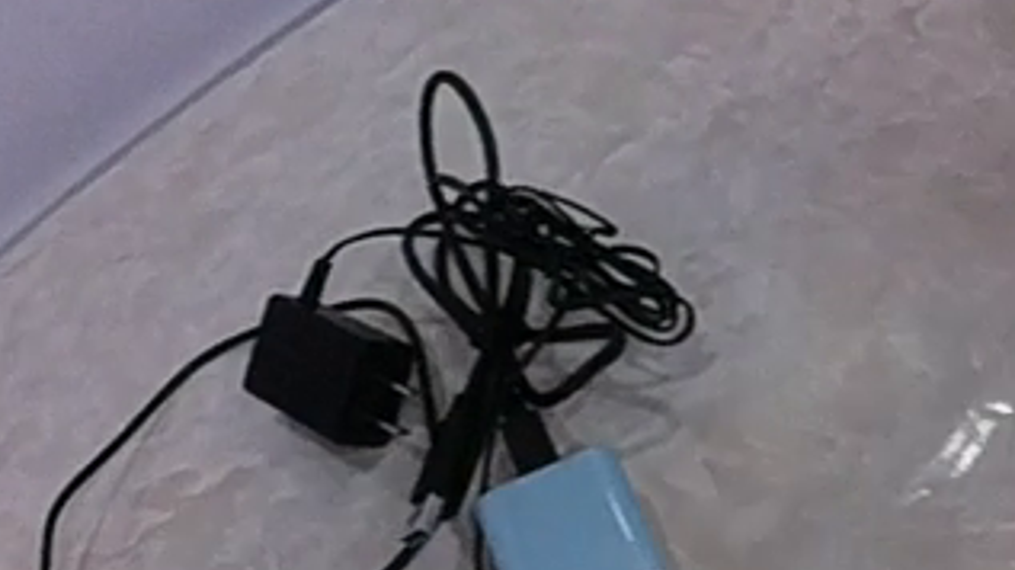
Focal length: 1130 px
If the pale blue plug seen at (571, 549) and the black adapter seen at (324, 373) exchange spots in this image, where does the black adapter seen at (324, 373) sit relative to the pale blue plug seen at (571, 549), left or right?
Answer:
right
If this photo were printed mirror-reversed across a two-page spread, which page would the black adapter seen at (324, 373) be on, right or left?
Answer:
right
